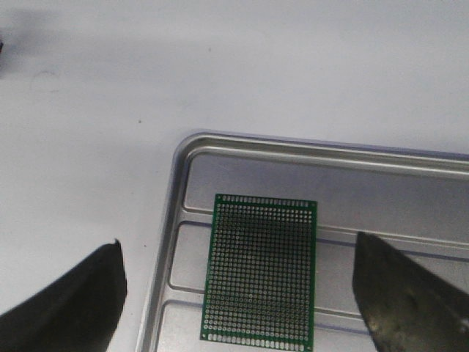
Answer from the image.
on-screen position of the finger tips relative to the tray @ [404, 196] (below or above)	below
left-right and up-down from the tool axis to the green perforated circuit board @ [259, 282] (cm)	right 1.2, then down 5.9
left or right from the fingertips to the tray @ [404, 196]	right
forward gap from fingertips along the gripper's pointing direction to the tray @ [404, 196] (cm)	9.3
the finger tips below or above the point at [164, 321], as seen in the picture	above
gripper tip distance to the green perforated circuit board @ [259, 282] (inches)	3.6
